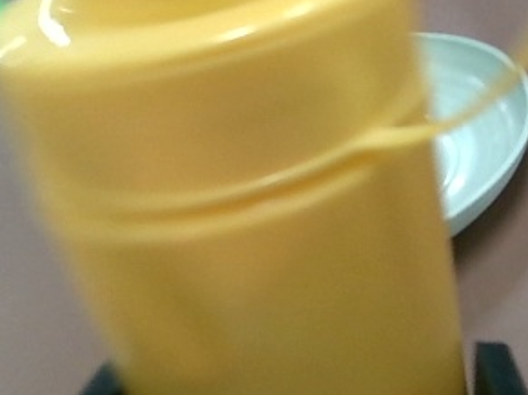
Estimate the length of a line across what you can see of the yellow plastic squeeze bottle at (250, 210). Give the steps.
True size ≈ 5.8 cm
Opposite edges: (56, 238), (434, 184)
Size in the image = √((434 - 56)² + (238 - 184)²) = 382 px
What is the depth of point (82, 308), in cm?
31.6
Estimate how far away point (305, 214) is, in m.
0.10
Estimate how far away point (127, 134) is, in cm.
9.1
